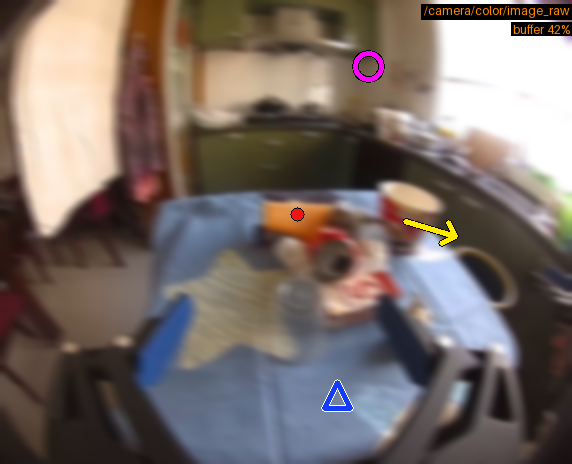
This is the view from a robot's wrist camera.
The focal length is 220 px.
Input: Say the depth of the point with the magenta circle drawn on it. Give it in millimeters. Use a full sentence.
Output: The point with the magenta circle drawn on it has a depth from the camera of 1764 mm.
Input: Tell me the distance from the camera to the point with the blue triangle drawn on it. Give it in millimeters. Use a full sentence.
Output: Relative to the camera, the point with the blue triangle drawn on it sits at a depth of 187 mm.
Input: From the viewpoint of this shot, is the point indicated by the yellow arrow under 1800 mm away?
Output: yes
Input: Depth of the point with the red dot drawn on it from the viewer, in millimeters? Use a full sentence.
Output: In camera coordinates, the point with the red dot drawn on it has a depth of 392 mm.
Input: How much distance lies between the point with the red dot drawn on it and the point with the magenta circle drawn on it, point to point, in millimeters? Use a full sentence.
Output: As the crow flies, the point with the red dot drawn on it to the point with the magenta circle drawn on it is 2450 mm.
